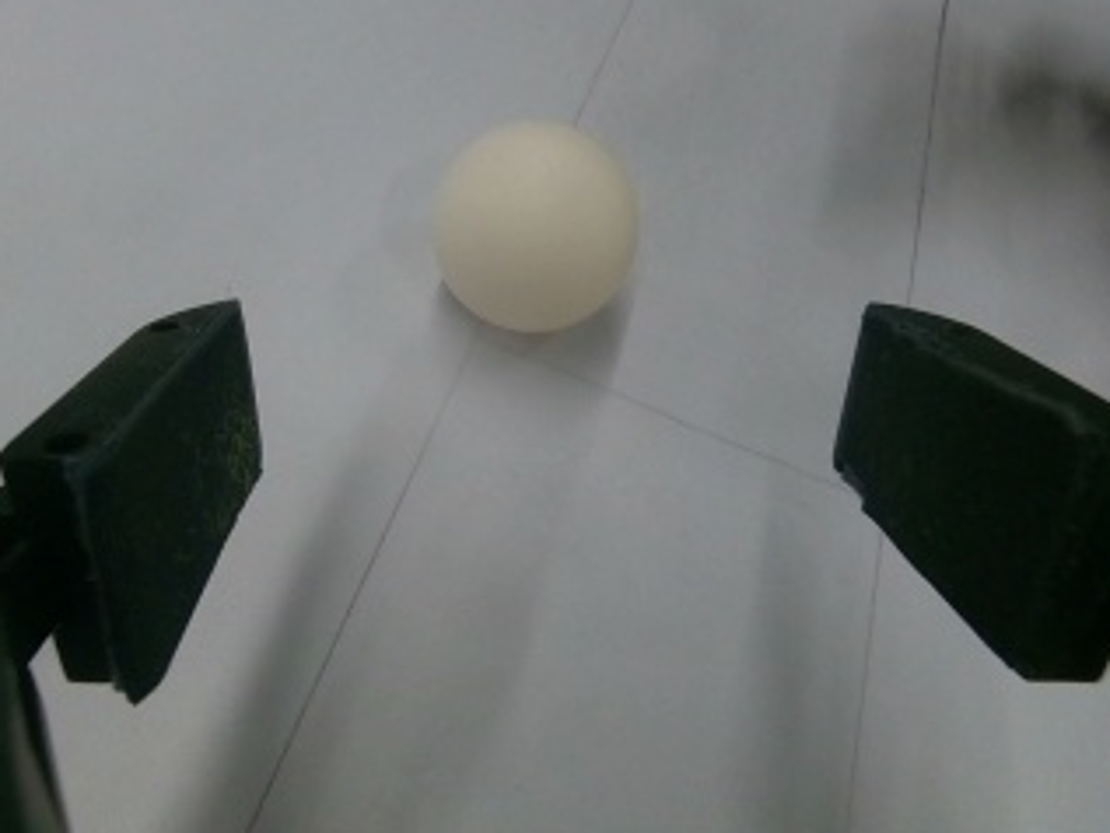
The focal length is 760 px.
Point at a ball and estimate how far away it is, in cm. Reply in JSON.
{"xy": [540, 211], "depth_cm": 13.1}
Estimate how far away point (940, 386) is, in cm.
7.0
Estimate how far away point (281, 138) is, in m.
0.175
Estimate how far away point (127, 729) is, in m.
0.116
